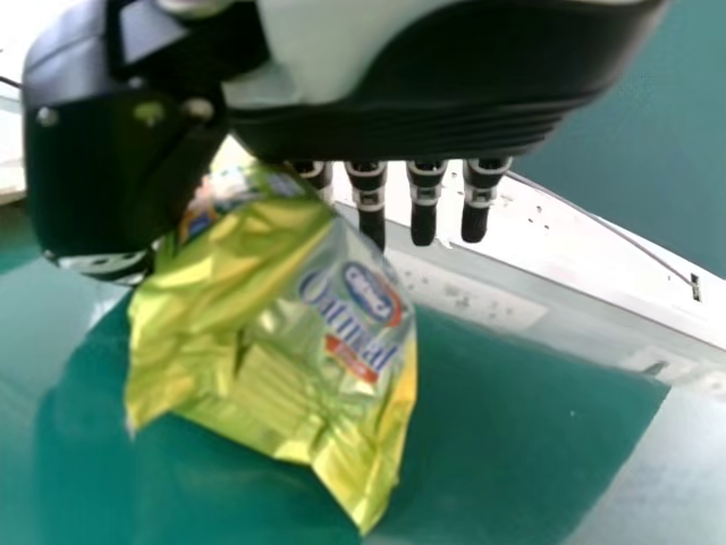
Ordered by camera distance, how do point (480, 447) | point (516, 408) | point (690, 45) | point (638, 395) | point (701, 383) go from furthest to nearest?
point (690, 45) → point (701, 383) → point (638, 395) → point (516, 408) → point (480, 447)

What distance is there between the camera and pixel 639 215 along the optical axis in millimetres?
574

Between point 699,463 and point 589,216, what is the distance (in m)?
0.464

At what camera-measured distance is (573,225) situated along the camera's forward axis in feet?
1.774

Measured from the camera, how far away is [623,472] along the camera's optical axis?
13.3cm

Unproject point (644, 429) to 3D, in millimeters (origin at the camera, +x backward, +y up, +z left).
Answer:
(-170, -73, -119)

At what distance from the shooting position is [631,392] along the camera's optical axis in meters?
0.206

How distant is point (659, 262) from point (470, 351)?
530mm

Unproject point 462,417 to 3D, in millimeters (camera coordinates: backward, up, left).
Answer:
(-137, -48, -25)

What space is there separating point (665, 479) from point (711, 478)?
36 millimetres

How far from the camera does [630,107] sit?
0.525m

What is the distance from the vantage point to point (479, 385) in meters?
0.159

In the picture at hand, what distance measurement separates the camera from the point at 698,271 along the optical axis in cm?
58.2

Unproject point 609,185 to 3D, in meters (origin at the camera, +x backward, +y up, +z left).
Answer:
(-0.564, 0.126, -0.321)

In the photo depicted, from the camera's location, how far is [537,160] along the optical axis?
22.05 inches

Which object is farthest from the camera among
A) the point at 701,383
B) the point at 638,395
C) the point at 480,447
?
the point at 701,383

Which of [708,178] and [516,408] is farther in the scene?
[708,178]

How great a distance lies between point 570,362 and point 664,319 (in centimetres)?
42.5

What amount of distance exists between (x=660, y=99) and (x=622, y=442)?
569 millimetres

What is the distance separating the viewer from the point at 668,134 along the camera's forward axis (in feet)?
1.740

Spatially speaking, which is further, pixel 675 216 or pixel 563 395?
pixel 675 216

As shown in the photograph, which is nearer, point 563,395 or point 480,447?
point 480,447

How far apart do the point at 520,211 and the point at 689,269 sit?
0.320m
